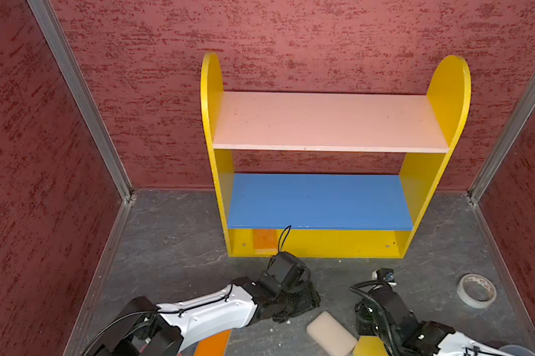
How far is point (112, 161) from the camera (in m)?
1.154
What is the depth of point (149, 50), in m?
0.906
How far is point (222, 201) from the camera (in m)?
0.887
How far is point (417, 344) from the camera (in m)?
0.623
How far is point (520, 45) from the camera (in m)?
0.904
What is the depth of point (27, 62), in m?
0.800
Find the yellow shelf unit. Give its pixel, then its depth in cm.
(327, 215), 91.9 cm
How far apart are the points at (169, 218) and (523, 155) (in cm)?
107.1
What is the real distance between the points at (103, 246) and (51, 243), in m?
0.268
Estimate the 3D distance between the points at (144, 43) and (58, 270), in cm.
59.6
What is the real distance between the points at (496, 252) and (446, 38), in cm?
66.2
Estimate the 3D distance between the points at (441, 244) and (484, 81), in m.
0.466
